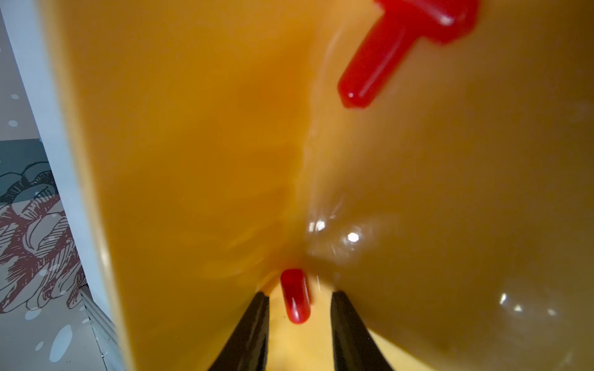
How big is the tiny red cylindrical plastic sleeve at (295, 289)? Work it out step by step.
Physical span ≈ 2.5 cm
Edge pixels: (291, 269), (302, 323)
Apparent span = √((302 − 291)² + (323 − 269)²) = 55 px
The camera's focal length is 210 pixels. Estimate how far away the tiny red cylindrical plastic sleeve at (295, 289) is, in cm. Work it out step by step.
Depth = focal length × physical span ÷ apparent span = 210 × 2.5 ÷ 55 = 9.5 cm
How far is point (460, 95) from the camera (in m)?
0.054
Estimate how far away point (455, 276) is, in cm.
6.7
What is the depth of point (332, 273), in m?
0.094
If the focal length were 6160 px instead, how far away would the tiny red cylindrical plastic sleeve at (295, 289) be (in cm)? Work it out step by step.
Depth = focal length × physical span ÷ apparent span = 6160 × 2.5 ÷ 55 = 280.0 cm
